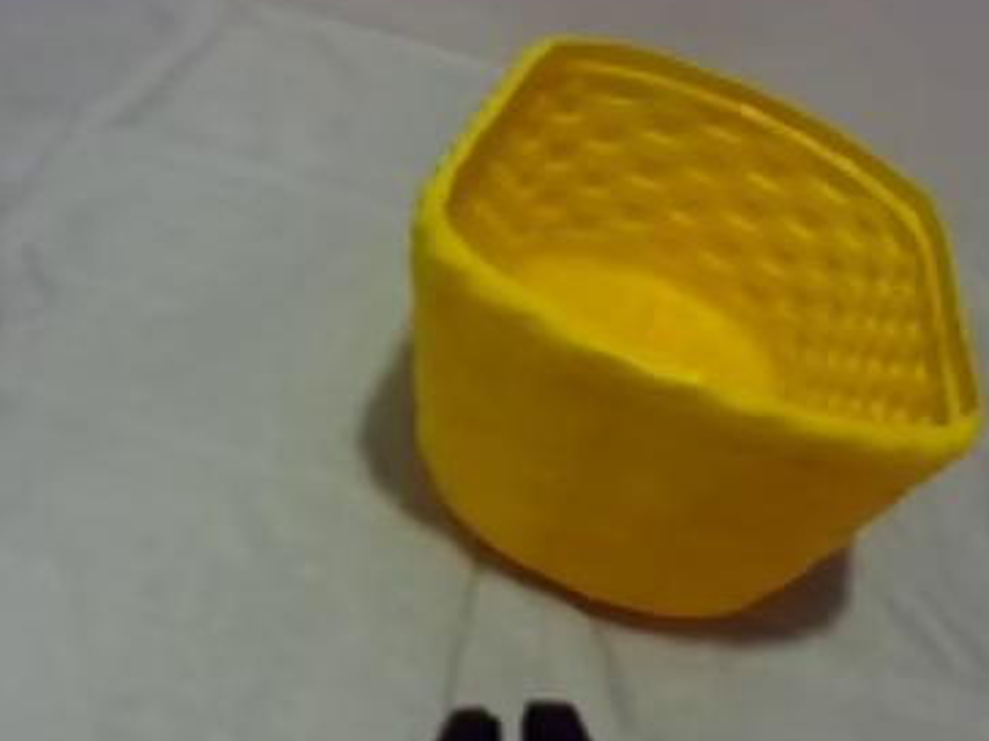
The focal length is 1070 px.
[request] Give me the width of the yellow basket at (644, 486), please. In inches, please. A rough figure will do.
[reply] roughly 6 in
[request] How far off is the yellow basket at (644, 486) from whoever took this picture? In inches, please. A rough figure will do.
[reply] Its depth is about 11 in.
